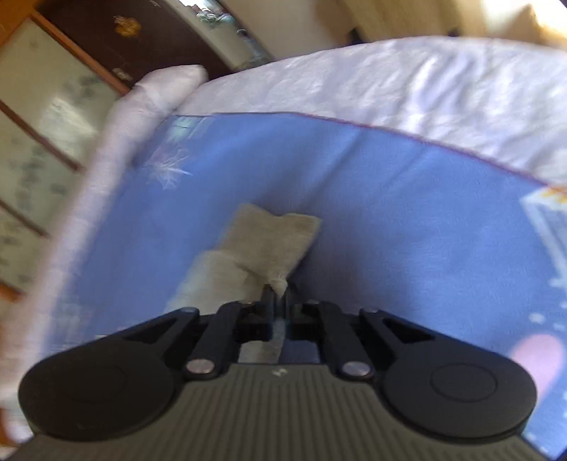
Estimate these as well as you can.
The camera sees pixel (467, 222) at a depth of 10.4 centimetres.
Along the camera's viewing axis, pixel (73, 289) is 53.6 centimetres out.
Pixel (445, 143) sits 12.9 centimetres from the camera.
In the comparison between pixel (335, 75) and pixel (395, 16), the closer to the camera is pixel (335, 75).
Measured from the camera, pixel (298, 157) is 20.4 centimetres away.
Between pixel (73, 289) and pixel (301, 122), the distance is 69.5 centimetres.
